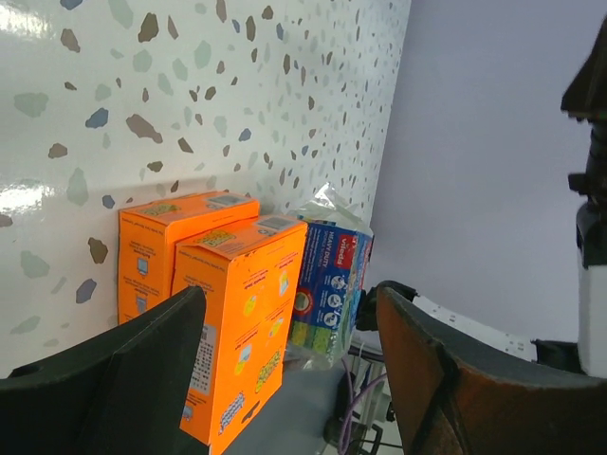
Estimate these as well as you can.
How far does the hand need to go straight ahead to be even with the orange pack at 245,263?
1) 2.4 centimeters
2) 1.2 centimeters
3) 11.0 centimeters
4) 5.2 centimeters
-> 4
how much left or right till im lined up with the orange pack at 245,263
1) 3.0 centimeters to the left
2) 3.0 centimeters to the right
-> 1
